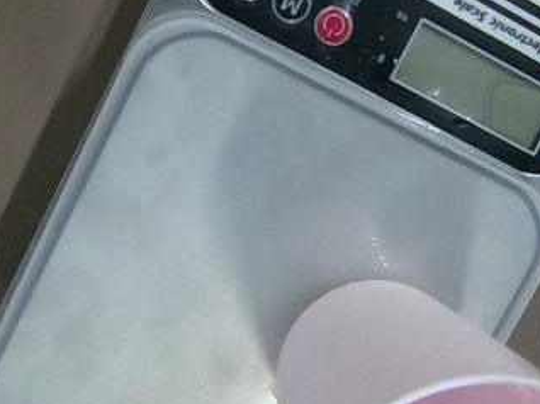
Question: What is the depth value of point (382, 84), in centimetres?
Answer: 24.2 cm

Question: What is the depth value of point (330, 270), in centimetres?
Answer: 23.9 cm

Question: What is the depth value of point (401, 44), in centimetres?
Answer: 24.0 cm

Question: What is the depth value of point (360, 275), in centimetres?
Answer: 24.0 cm

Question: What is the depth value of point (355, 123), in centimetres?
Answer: 22.8 cm

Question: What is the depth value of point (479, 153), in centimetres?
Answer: 23.8 cm

